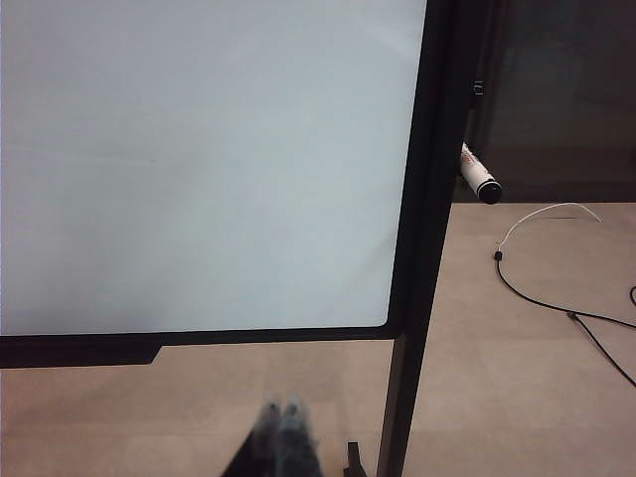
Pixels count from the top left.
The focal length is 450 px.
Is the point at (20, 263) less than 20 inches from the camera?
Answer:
Yes
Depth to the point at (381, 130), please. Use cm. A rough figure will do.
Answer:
Roughly 34 centimeters.
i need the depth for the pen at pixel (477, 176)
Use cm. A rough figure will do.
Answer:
Roughly 31 centimeters from the viewpoint.
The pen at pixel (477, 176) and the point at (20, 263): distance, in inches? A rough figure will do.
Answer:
Close to 15 inches.
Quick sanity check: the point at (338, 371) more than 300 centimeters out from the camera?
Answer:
No
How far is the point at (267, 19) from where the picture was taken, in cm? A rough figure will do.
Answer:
Maybe 29 centimeters.
